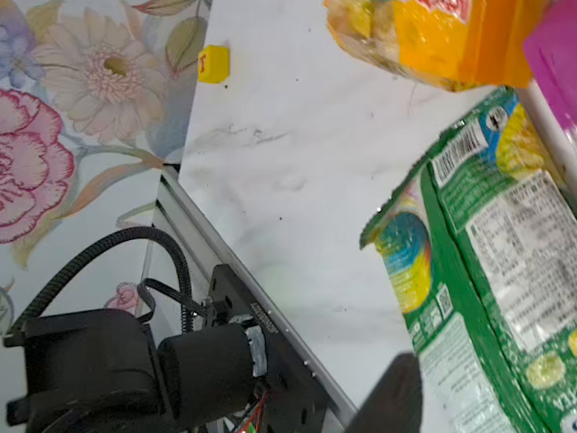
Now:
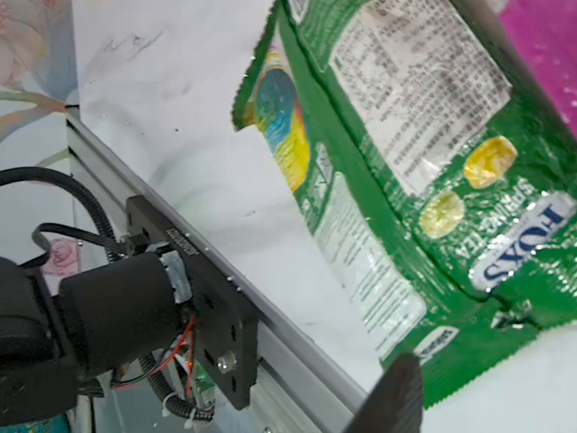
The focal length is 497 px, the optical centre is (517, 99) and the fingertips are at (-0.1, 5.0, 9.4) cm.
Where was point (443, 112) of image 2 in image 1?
[557, 291]
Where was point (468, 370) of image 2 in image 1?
out of view
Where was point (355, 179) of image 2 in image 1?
[474, 323]
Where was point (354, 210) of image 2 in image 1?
[468, 348]
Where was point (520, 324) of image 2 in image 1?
out of view
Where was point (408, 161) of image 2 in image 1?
[524, 323]
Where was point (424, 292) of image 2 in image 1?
[519, 429]
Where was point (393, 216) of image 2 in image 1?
[504, 362]
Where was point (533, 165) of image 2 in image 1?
out of view
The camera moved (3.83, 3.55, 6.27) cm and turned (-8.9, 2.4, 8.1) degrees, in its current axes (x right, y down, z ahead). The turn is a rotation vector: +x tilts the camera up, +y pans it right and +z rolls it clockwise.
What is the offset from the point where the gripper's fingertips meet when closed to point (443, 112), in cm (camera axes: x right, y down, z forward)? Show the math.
Same point in image 1: (557, 291)
Lens distortion: small
Without the rotation = (557, 291) rotated by (8.9, -2.4, -8.1) degrees = (555, 201)
Disparity in x = 555 - 443 = 112 px
Pixels from centre = 555 - 517 = 38 px
Depth = (focal length × move right - pixels from centre × move ahead) / disparity = (497 × 3.83 - 38 × 6.27) / 112 = (1903.51 - 238.26) / 112 = 1665.25 / 112 = 14.9 cm
Right of the camera = (x - centre x) × depth / focal length = (443 - 517) × 14.9 / 497 = -2.2 cm
Down from the camera = (y - centre y) × depth / focal length = (112 - 99) × 14.9 / 497 = 0.4 cm
Offset = (right, down, depth) - fingertips = (-2.2, 0.4, 14.9) - (-0.1, 5.0, 9.4) = (-2.1, -4.6, 5.5) cm
Would the fingertips close on that exact spot? no
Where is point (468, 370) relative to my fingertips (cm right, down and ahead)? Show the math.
Same point in image 1: out of view, so can't triangulate
Depth by eye ≈ 17.9 cm
Right of the camera ≈ -1.8 cm
Down from the camera ≈ 9.2 cm
Offset = (right, down, depth) - fingertips = (-1.8, 9.2, 17.9) - (-0.1, 5.0, 9.4) = (-1.7, 4.2, 8.5) cm
Would the fingertips close on that exact spot? no
